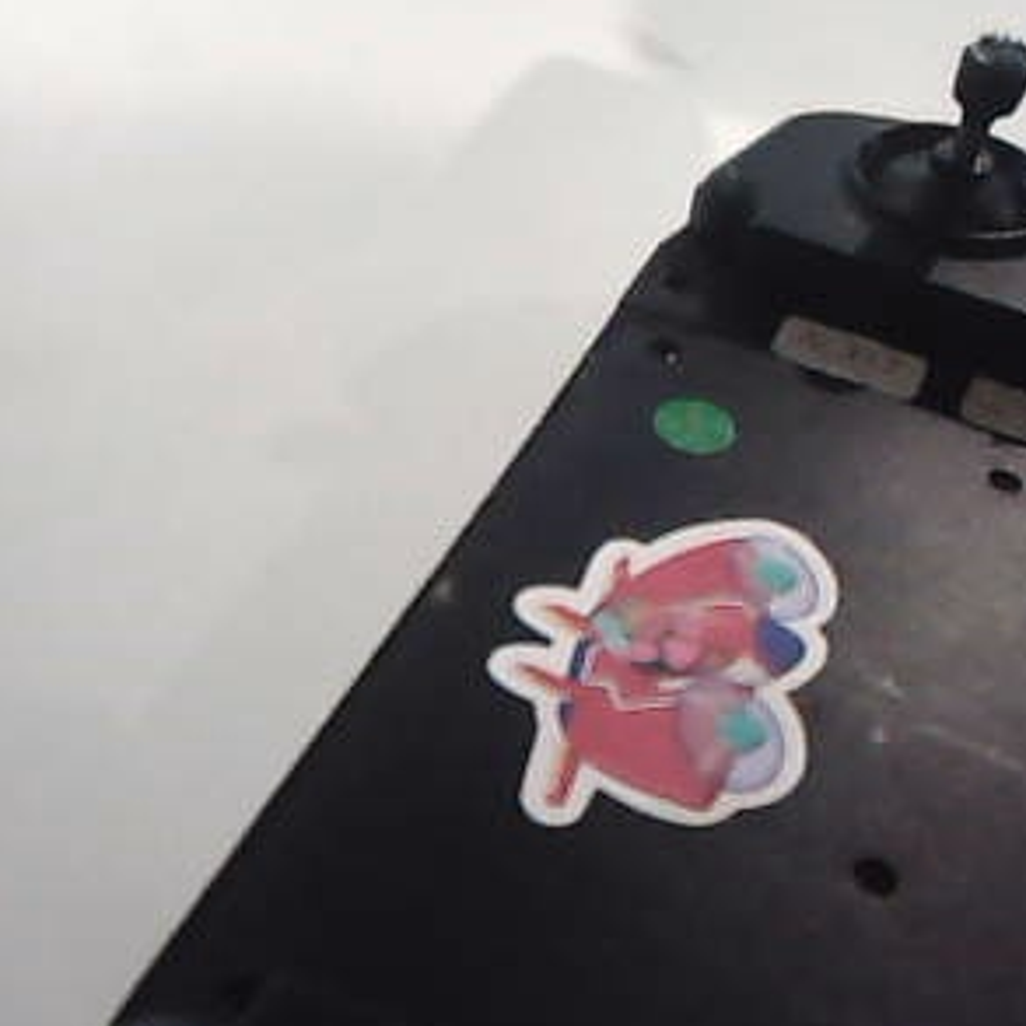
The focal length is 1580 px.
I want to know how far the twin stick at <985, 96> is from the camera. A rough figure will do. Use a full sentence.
The camera sees the twin stick at <985, 96> at a depth of 21 cm.
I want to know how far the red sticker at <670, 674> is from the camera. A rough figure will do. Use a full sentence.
The camera sees the red sticker at <670, 674> at a depth of 16 cm.
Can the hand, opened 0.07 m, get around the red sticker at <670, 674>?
yes
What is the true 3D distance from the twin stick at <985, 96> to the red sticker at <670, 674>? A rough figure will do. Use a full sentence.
Measured point to point, the twin stick at <985, 96> and the red sticker at <670, 674> are 10 cm apart.
